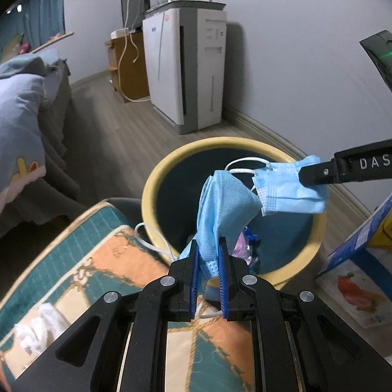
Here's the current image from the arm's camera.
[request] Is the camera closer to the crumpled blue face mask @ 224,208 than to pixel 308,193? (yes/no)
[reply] Yes
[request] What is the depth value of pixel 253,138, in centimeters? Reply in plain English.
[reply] Pixel 253,138 is at a depth of 78.8 cm.
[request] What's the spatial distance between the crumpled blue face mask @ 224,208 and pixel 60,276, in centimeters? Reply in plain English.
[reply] The distance of the crumpled blue face mask @ 224,208 from pixel 60,276 is about 25.4 cm.
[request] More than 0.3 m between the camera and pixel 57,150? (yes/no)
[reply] Yes
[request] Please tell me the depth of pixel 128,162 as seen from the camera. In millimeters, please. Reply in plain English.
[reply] Pixel 128,162 sits 702 mm from the camera.
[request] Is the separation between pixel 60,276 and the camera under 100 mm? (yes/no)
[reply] No
